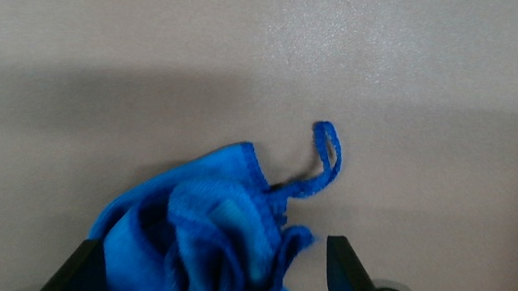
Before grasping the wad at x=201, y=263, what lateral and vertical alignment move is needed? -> left 0.5 cm and down 0.0 cm
